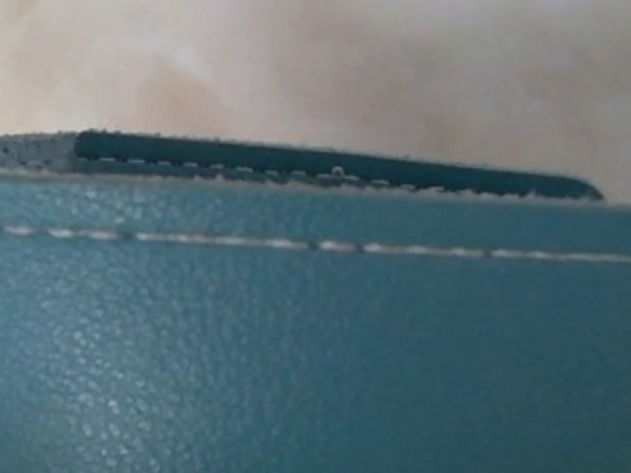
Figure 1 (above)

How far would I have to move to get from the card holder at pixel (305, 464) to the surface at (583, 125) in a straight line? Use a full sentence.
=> From the card holder at pixel (305, 464) to the surface at (583, 125) it is 11.8 cm.
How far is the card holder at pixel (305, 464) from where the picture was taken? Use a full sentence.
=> The card holder at pixel (305, 464) lies at roughly 5.3 cm from the camera.
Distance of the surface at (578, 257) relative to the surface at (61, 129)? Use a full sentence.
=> Going straight from the surface at (61, 129) to the surface at (578, 257) covers 12.1 cm.
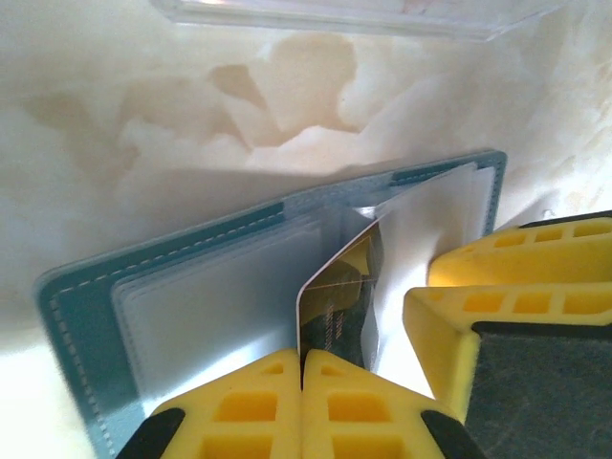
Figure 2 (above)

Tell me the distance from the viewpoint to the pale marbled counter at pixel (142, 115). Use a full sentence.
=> Looking through the camera, the pale marbled counter at pixel (142, 115) is about 8.0 cm away.
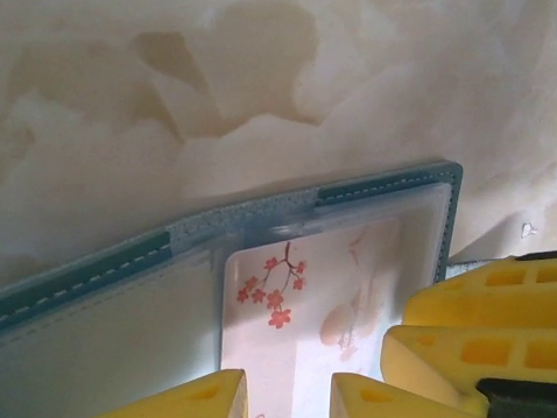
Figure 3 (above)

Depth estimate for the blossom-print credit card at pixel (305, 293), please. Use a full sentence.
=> Seen from the camera, the blossom-print credit card at pixel (305, 293) lies at a depth of 12.0 cm.
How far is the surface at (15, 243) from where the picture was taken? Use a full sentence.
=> The range from the camera to the surface at (15, 243) is 8.0 cm.
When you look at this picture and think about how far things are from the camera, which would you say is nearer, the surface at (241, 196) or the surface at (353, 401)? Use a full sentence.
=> Of the two, the surface at (241, 196) and the surface at (353, 401), the one nearest the camera is the surface at (353, 401).
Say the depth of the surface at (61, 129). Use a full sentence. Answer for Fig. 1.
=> From the look of it, the surface at (61, 129) is 15.3 cm from the camera.
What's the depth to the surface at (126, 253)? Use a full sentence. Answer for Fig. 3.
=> The distance from the camera to the surface at (126, 253) is 9.0 cm.
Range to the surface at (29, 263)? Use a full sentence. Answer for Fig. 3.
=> The estimated depth of the surface at (29, 263) from the camera is 8.3 cm.
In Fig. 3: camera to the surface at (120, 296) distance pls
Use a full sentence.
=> The camera sees the surface at (120, 296) at a depth of 9.3 cm.
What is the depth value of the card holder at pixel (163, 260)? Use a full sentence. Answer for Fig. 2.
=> The camera sees the card holder at pixel (163, 260) at a depth of 9.5 cm.
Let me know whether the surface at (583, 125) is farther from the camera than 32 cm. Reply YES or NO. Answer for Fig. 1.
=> NO
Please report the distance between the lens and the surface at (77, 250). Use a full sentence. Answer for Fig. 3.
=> The depth of the surface at (77, 250) is 8.7 cm.
